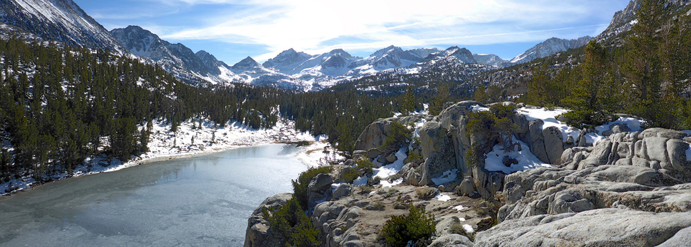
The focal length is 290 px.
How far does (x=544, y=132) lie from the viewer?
80.0 ft

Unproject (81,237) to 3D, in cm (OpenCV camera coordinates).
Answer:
(-2684, 1162, 2967)

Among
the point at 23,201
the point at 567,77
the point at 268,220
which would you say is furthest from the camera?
the point at 567,77

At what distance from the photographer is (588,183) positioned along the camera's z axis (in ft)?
43.5

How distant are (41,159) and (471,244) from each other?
2628 inches

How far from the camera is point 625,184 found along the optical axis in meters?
12.0

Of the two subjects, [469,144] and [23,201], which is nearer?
[469,144]

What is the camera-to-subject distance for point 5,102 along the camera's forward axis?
62.6 m

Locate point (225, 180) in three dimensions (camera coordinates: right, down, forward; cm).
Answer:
(-2170, 1032, 5282)

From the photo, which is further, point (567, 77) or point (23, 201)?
point (567, 77)

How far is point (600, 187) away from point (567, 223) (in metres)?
5.26

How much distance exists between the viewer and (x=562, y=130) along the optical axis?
76.5ft

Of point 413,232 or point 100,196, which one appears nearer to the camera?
point 413,232

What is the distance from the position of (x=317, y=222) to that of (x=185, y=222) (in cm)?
1839

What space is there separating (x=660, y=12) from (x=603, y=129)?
15783 millimetres

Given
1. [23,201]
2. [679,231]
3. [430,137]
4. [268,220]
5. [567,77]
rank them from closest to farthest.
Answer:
[679,231]
[268,220]
[430,137]
[23,201]
[567,77]

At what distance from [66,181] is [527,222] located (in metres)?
68.6

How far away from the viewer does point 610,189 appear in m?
11.9

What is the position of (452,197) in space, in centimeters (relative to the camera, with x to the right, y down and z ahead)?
(879, 608, 2395)

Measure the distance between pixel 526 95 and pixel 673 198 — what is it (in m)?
64.0

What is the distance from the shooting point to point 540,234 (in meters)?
8.71

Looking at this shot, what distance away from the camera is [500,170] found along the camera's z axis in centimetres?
2316

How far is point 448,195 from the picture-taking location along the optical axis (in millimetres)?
24696
